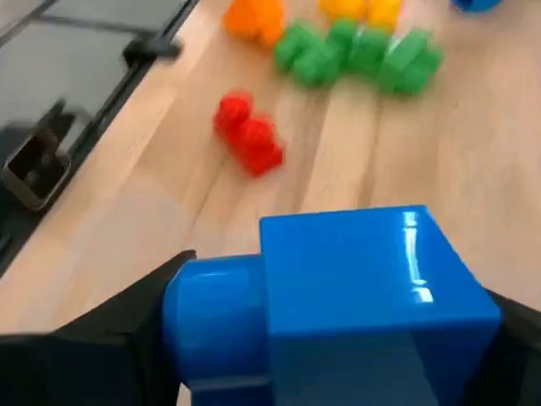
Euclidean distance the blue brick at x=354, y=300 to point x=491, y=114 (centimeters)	32.7
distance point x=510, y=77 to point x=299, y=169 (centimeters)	23.4
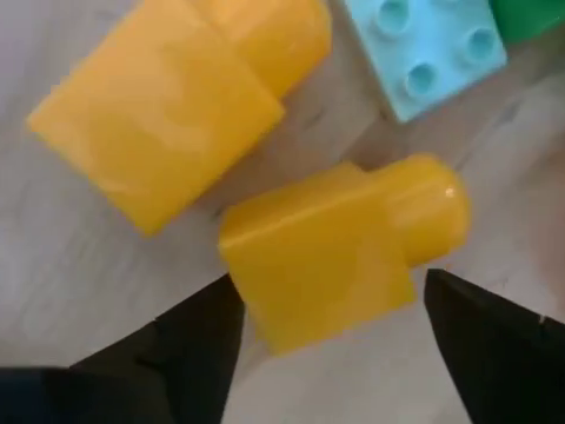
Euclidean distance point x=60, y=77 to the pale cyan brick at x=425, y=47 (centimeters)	9.7
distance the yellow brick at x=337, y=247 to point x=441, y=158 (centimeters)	5.5
